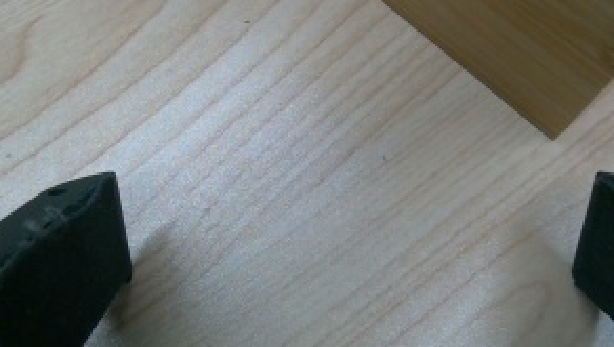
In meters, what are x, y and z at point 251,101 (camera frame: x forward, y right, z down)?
(0.112, -0.013, -0.017)

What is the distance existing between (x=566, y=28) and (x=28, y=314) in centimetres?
10.1

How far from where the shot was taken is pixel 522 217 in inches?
3.87

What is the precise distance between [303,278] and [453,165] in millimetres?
43

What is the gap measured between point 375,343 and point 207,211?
45 millimetres

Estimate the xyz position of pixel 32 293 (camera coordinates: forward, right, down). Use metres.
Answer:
(0.061, -0.037, 0.016)

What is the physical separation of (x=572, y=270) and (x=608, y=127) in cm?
3.9

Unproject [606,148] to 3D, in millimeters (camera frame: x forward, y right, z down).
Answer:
(105, 71, -6)

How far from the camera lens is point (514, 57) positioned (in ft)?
0.33

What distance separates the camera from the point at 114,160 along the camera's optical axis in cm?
10.6

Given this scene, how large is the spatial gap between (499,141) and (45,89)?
11.0cm

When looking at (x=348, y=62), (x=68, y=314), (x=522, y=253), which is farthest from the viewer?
(x=348, y=62)

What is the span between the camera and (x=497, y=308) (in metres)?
0.09

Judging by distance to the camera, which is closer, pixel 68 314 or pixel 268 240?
pixel 68 314

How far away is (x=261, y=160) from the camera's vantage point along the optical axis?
10.5 centimetres

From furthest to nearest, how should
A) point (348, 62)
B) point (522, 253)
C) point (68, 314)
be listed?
point (348, 62) → point (522, 253) → point (68, 314)

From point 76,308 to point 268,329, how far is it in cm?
3.5

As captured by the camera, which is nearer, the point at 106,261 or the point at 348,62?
the point at 106,261

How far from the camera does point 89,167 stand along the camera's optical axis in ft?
0.34

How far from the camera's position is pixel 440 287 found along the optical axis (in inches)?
3.63

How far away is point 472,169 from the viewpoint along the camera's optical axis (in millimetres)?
103

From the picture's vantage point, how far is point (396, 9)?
4.83 inches

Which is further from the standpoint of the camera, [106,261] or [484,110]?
[484,110]
